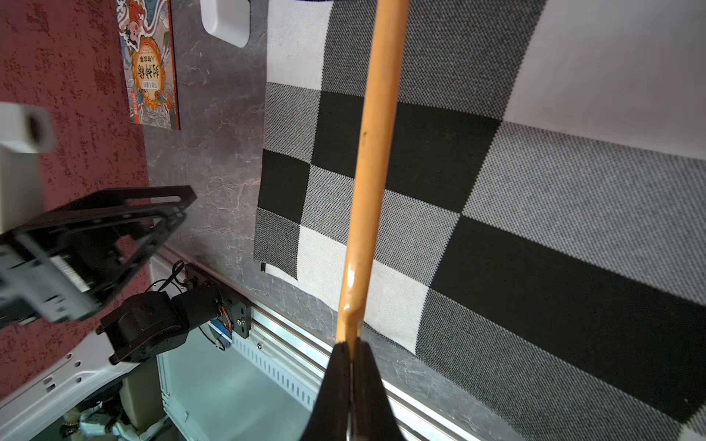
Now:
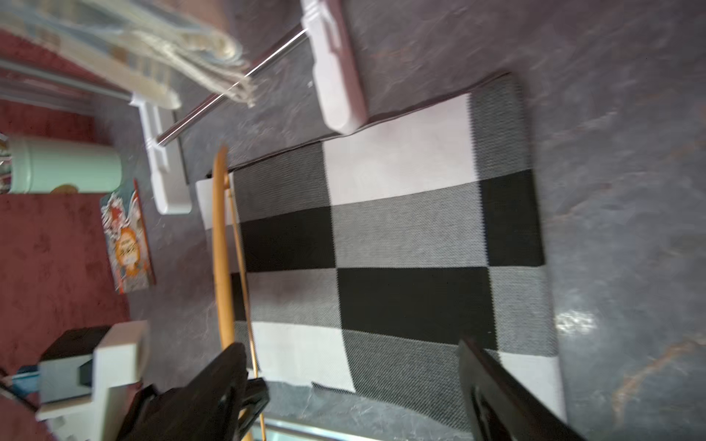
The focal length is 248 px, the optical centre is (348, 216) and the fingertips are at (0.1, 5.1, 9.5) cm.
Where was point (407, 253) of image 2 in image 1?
[609, 246]
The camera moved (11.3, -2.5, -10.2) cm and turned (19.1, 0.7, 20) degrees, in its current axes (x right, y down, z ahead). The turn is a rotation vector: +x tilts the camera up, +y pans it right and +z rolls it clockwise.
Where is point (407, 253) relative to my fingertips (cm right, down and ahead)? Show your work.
In image 1: (609, 246)
Lens distortion: small
Corrected for the turn = (609, 246) rotated by (-19.1, -0.7, -20) degrees = (620, 236)
Parallax in x = 620 - 407 = 213 px
Pixels from centre = 620 - 348 = 272 px
Depth = (focal length * move right - pixels from centre * move ahead) / parallax = (248 * 11.3 - 272 * (-10.2)) / 213 = (2802.4 - (-2774.4)) / 213 = 5576.8 / 213 = 26.2 cm
Right of the camera ≈ 6.2 cm
Down from the camera ≈ 3.7 cm
Offset = (right, down, depth) - fingertips = (6.2, 3.7, 26.2) - (0.1, 5.1, 9.5) = (6.1, -1.4, 16.7) cm
Would the fingertips close on that exact spot? no
